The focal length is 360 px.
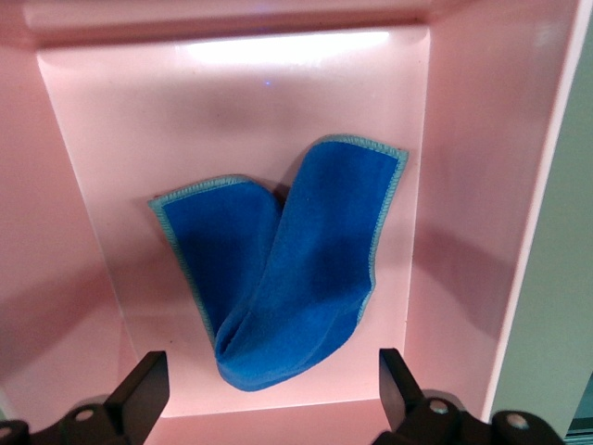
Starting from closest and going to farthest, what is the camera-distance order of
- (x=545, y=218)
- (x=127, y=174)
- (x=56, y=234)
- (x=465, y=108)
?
(x=465, y=108)
(x=56, y=234)
(x=127, y=174)
(x=545, y=218)

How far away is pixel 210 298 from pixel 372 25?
0.664 ft

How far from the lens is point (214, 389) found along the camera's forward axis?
1.007ft

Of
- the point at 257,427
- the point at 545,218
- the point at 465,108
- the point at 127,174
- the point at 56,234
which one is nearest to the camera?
the point at 465,108

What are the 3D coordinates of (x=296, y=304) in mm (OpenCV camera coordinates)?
(-2, 51, 225)

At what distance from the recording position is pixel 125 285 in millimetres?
257

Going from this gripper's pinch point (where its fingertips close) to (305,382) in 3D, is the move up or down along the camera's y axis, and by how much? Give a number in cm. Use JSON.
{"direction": "down", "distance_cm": 7.7}

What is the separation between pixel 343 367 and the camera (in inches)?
11.97

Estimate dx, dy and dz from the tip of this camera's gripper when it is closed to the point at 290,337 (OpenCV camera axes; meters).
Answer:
(0.006, 0.014, 0.068)

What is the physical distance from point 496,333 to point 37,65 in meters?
0.276

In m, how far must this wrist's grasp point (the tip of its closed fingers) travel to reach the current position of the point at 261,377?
0.087

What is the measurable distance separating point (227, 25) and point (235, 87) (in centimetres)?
3.2

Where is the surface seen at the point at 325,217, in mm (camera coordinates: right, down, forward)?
(17, -4, 220)

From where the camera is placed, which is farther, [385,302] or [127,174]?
[385,302]

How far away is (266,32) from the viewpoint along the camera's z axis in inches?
7.68

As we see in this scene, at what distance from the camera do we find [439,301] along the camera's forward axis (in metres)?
0.229

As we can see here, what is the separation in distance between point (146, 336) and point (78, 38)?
20.7 centimetres

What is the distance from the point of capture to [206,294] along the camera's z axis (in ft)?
0.835

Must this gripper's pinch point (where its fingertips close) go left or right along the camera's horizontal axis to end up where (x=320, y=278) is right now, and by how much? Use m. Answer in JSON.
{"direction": "right", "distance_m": 0.024}

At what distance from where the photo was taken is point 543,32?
0.413ft

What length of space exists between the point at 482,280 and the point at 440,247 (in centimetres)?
4.3

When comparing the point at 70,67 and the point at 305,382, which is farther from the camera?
the point at 305,382

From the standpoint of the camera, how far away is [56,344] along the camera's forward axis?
0.202m

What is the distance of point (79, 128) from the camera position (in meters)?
0.209

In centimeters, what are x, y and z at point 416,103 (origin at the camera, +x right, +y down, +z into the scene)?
(7.2, -7.3, 21.7)

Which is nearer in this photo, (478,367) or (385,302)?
(478,367)
